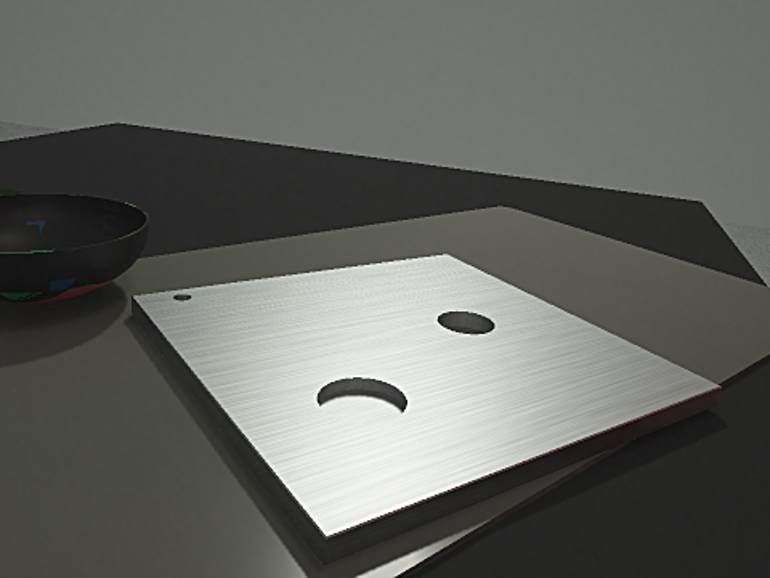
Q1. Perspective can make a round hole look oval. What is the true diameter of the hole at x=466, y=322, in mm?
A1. About 28 mm

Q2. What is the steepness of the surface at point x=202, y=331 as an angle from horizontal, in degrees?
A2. About 0 deg

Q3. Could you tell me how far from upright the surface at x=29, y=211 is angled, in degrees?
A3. About 13 deg

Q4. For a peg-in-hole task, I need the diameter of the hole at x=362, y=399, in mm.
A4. About 34 mm

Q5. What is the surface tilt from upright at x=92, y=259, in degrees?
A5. About 8 deg

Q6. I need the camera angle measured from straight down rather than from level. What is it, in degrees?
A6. About 69 deg

